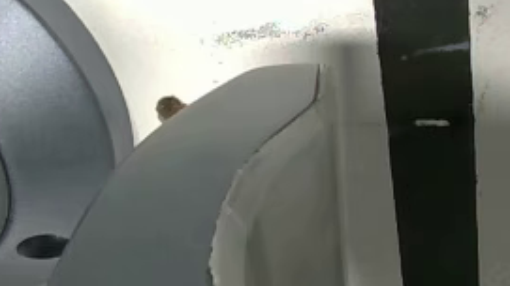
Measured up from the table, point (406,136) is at 0.0 cm.
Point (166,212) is 8.3 cm above the table.
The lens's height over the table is 15.0 cm.
